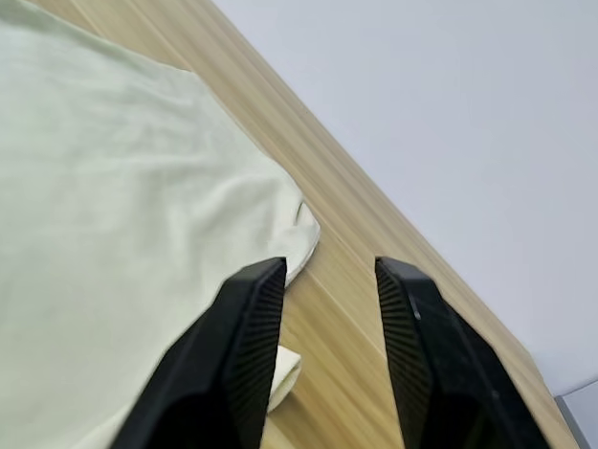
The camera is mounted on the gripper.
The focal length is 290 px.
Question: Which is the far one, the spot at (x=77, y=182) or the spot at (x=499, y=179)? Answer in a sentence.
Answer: Checking the spot at (x=77, y=182) against the spot at (x=499, y=179), the farther from the camera turns out to be the spot at (x=499, y=179).

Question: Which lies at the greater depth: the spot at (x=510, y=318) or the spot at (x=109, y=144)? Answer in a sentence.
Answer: Comparing the spot at (x=510, y=318) with the spot at (x=109, y=144), the object at greater depth is the spot at (x=510, y=318).

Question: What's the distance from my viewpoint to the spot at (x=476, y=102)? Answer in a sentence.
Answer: Along the camera's viewing axis, the spot at (x=476, y=102) is 502 millimetres out.

